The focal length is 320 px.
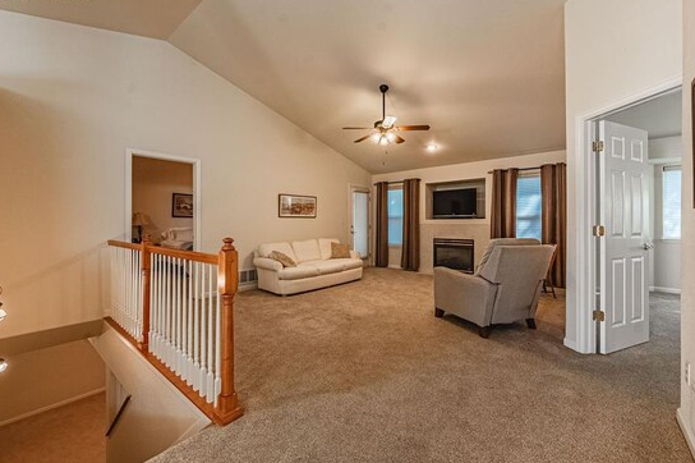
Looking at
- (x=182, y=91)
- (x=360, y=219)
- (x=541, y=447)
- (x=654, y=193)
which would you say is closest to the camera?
(x=541, y=447)

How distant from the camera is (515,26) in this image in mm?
3155

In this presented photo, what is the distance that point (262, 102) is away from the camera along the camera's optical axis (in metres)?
5.28

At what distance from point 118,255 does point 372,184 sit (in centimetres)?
553

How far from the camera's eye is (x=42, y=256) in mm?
3217

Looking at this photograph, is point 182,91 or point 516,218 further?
point 516,218

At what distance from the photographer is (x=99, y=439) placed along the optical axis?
4.00 meters

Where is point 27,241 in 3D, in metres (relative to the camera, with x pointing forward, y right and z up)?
(3.13, -3.29, -0.10)

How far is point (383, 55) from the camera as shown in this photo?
146 inches

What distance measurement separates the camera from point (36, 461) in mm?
3550

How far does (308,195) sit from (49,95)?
3.91 metres

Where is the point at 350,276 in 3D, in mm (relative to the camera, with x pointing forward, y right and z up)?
(5787, 41, -814)

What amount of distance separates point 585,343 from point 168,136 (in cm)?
509

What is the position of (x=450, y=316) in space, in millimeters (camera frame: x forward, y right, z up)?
(3823, 1197, -995)

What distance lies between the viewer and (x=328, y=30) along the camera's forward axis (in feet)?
11.4

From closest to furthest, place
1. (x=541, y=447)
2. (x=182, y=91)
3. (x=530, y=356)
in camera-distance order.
(x=541, y=447)
(x=530, y=356)
(x=182, y=91)

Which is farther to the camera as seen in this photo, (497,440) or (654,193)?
(654,193)

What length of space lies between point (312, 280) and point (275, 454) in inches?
140

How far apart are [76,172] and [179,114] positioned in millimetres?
1457

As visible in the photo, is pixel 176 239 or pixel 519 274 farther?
pixel 176 239

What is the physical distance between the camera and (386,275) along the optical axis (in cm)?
654

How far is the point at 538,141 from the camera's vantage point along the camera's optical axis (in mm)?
5124

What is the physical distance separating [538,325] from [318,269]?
3035 mm
